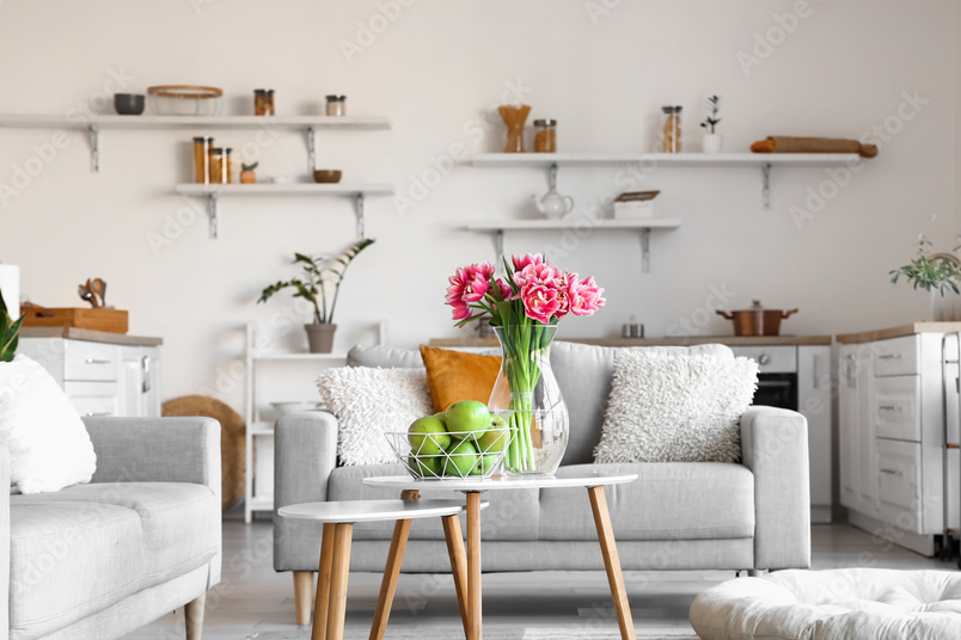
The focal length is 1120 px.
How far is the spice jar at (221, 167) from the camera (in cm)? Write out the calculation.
Endpoints: (221, 147), (220, 183)
Physical span ≈ 18.7 cm
Span in the image = √((221 - 220)² + (183 - 147)²) = 36 px
Depth = focal length · physical span / span in the image = 1120 · 18.7 / 36 = 581.8 cm
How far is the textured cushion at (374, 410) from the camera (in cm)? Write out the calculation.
Endpoints: (317, 389), (429, 389)
Physical span ≈ 33.5 cm
Span in the image = 429 - 317 = 112 px
Depth = focal length · physical span / span in the image = 1120 · 33.5 / 112 = 335.0 cm
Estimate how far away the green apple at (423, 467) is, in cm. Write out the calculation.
Endpoints: (407, 465), (443, 467)
Physical span ≈ 6.6 cm
Span in the image = √((443 - 407)² + (467 - 465)²) = 36 px
Depth = focal length · physical span / span in the image = 1120 · 6.6 / 36 = 205.3 cm
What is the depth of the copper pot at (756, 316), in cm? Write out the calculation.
Endpoints: (715, 311), (798, 311)
Physical span ≈ 40.9 cm
Span in the image = 798 - 715 = 83 px
Depth = focal length · physical span / span in the image = 1120 · 40.9 / 83 = 551.9 cm
